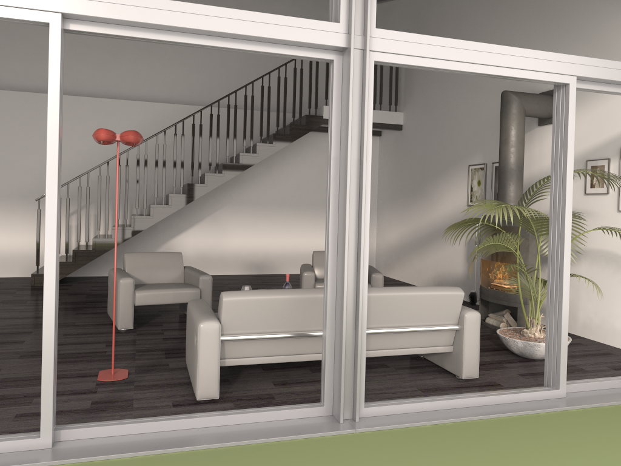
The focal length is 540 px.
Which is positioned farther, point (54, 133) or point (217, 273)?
point (217, 273)

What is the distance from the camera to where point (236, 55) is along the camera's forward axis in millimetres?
10699

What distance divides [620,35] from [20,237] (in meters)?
8.74

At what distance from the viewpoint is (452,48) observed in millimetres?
3360

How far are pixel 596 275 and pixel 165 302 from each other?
4355 mm

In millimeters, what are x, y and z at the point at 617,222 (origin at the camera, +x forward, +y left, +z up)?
(5222, -2985, -105)

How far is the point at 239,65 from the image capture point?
10724 millimetres

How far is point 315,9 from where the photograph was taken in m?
11.2

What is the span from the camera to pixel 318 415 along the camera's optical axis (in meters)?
3.23

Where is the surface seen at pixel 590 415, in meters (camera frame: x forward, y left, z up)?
(3.43, -1.79, -1.30)

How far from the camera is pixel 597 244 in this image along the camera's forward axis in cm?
545

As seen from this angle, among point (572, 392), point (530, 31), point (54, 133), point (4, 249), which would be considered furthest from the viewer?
point (4, 249)

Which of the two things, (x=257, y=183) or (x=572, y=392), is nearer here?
(x=572, y=392)

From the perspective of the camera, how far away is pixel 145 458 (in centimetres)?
269

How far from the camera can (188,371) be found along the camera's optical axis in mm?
3961

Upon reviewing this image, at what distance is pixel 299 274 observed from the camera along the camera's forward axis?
10.0 m

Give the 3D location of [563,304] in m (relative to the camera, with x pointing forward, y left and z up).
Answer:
(3.66, -1.72, -0.63)

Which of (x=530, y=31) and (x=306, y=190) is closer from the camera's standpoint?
(x=530, y=31)

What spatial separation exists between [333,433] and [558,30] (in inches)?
204

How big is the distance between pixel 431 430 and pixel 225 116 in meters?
7.52

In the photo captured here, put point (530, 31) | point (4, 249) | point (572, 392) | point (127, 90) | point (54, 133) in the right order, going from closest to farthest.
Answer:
1. point (54, 133)
2. point (572, 392)
3. point (530, 31)
4. point (4, 249)
5. point (127, 90)

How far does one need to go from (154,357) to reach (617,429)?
336 centimetres

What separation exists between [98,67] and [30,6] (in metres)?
7.90
